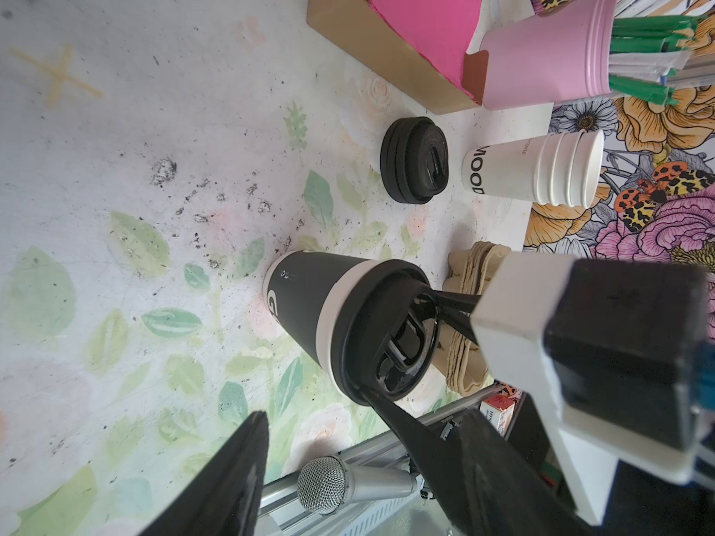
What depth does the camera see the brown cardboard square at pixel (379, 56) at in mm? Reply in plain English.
Depth: 266 millimetres.

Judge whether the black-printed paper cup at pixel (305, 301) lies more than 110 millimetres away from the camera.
yes

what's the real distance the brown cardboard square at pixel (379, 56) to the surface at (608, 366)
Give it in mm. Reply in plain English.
About 288 millimetres.

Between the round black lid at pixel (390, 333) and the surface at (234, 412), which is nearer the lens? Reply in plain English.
The nearer one is the round black lid at pixel (390, 333).

